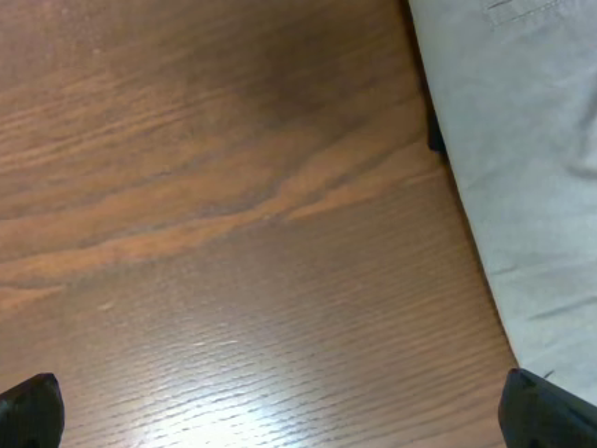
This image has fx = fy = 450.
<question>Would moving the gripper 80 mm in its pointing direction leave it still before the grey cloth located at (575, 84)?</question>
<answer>Yep</answer>
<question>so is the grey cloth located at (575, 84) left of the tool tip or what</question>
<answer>Nope</answer>
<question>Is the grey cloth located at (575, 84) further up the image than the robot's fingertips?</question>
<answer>Yep</answer>
